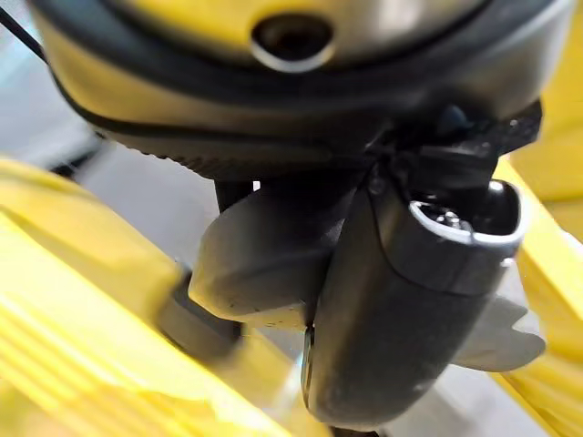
more remote of the surface at <123, 100> and the surface at <321, 282> ... the surface at <321, 282>
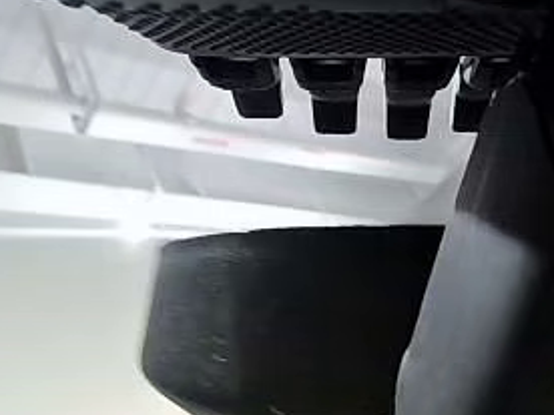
more remote of the surface at <502, 229> and the surface at <251, 263> ... the surface at <251, 263>
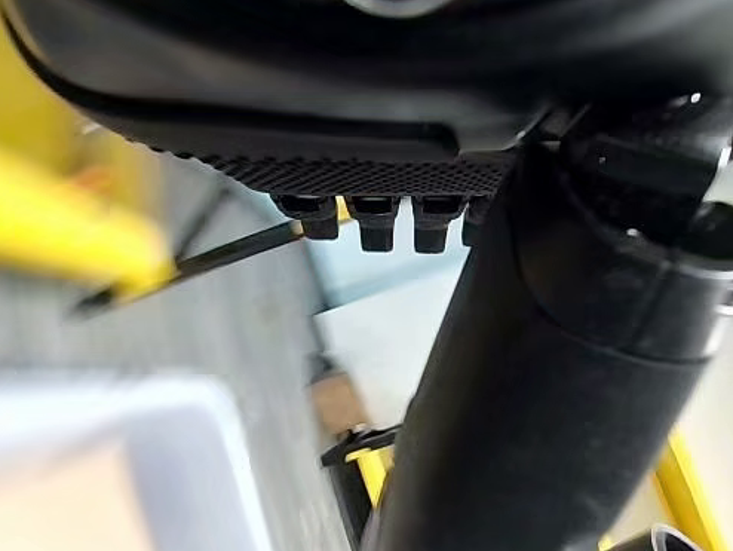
more remote of the surface at <462, 107> and the surface at <343, 190> ... the surface at <343, 190>
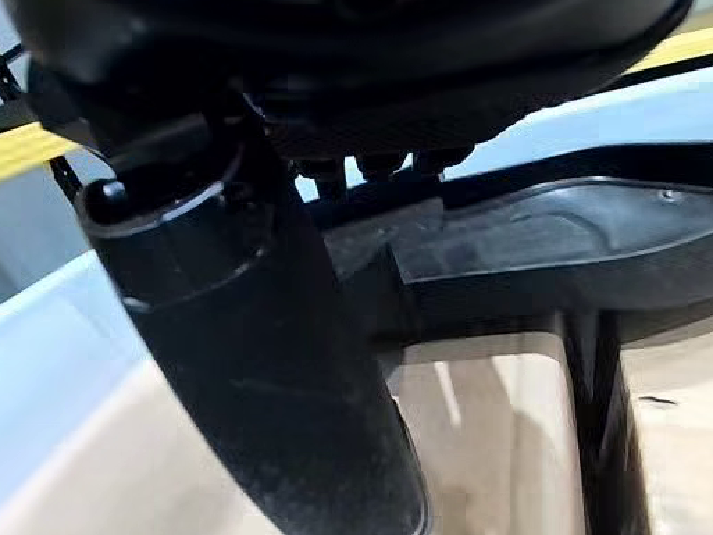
more remote of the surface at <410, 395> and the surface at <413, 510> ... the surface at <410, 395>
